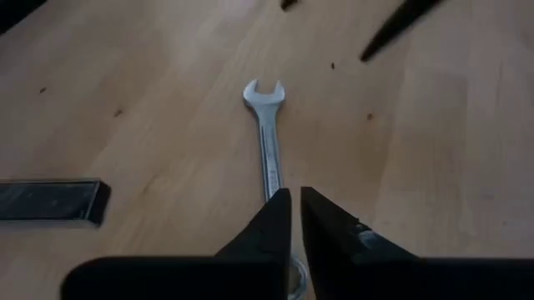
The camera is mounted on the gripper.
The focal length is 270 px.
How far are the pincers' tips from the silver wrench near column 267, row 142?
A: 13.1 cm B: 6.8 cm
B
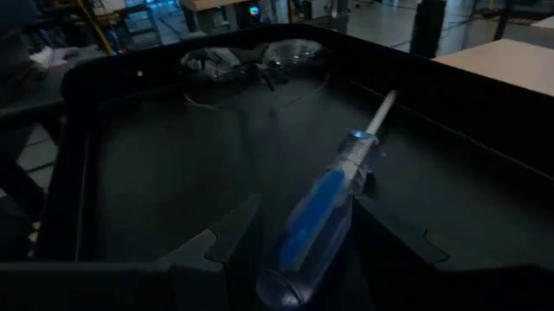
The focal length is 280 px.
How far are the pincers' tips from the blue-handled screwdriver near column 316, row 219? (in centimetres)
0.8 cm
